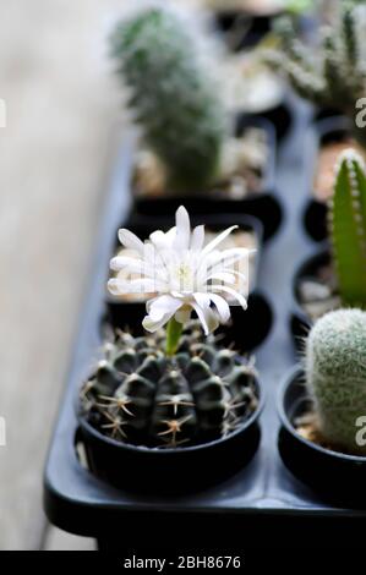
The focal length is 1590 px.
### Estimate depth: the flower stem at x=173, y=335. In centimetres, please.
I'd say 49.8 cm.

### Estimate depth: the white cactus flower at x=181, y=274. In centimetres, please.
I'd say 47.7 cm.

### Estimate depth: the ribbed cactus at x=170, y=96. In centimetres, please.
I'd say 61.4 cm.

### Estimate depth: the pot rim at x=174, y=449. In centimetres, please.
I'd say 49.3 cm.

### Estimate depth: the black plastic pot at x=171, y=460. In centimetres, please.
I'd say 49.5 cm.

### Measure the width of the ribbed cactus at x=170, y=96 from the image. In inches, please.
I'd estimate 1.3 in.

